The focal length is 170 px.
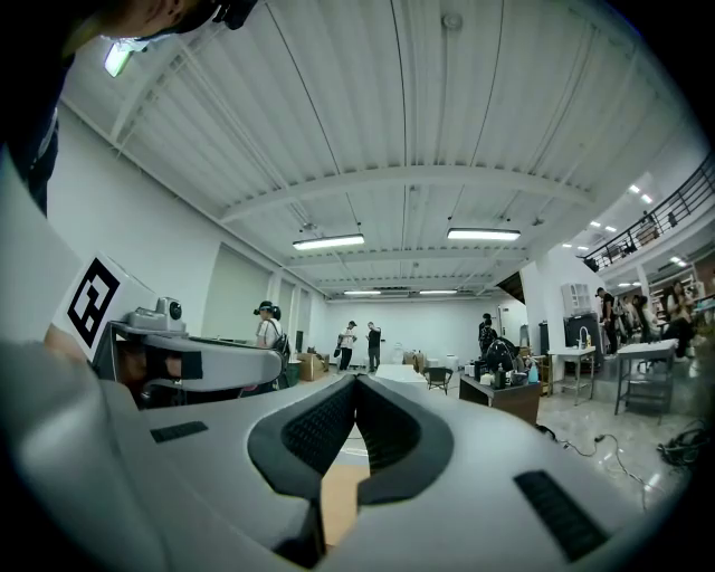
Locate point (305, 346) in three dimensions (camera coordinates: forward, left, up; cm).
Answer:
(490.9, 160.3, -170.1)

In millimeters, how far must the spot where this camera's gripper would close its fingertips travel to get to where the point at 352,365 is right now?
5302

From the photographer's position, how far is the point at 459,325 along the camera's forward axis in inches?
179.33

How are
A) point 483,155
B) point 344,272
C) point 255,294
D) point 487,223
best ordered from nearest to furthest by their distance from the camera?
1. point 483,155
2. point 487,223
3. point 255,294
4. point 344,272

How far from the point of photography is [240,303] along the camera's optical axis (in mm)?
2832

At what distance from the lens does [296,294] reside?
4.524 metres

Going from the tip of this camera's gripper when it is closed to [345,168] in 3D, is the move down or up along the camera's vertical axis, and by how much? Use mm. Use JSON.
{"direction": "up", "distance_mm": 1384}

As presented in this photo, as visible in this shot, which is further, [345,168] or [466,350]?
[466,350]

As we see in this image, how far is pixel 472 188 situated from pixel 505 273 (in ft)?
10.234

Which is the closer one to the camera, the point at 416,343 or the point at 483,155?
the point at 483,155

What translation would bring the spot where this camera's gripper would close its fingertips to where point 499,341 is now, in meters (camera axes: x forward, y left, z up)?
(1.163, -1.344, -0.414)

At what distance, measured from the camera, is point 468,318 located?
4.538 m

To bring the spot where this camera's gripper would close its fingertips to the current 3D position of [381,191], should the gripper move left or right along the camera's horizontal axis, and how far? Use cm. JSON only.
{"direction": "right", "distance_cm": 29.9}

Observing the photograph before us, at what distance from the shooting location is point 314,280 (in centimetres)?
486.2

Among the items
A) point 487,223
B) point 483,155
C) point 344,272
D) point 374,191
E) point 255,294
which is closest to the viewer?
point 483,155

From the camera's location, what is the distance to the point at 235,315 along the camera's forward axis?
2692 millimetres

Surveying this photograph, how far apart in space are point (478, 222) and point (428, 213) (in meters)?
0.902

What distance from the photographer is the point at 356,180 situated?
158.0cm

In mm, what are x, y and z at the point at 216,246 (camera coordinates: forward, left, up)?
(2169, 2257, 723)

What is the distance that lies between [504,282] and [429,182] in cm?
437.2

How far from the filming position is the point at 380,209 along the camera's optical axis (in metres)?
2.194

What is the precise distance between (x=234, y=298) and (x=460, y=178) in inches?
149.50

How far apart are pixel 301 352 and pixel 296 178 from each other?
4409mm

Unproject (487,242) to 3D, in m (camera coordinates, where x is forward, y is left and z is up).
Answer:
(2.726, -2.523, 0.946)

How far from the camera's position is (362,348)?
194.68 inches

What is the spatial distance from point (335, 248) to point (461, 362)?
4.853 metres
